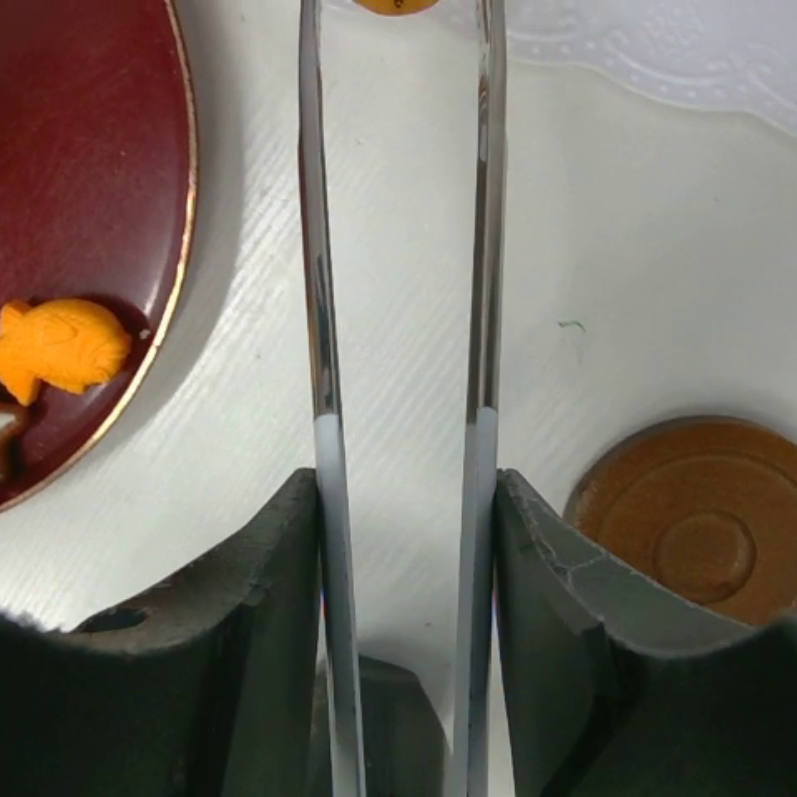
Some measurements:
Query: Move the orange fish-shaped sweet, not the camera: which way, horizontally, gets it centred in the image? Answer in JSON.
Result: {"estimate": "right"}
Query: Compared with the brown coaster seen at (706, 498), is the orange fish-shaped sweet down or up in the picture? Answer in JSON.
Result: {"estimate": "up"}
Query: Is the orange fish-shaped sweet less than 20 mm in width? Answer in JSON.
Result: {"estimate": false}
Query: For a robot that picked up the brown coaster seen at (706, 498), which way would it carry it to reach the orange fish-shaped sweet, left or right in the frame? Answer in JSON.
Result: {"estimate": "left"}
